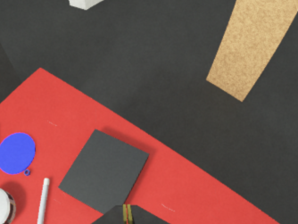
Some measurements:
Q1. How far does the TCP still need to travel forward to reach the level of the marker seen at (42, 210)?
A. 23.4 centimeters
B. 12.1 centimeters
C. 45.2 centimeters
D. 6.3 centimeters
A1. A

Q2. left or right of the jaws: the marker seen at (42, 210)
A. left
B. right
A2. A

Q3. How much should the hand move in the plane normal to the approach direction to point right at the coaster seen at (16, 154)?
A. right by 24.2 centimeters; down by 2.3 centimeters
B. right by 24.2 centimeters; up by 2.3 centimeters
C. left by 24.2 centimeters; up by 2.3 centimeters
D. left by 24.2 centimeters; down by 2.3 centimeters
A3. C

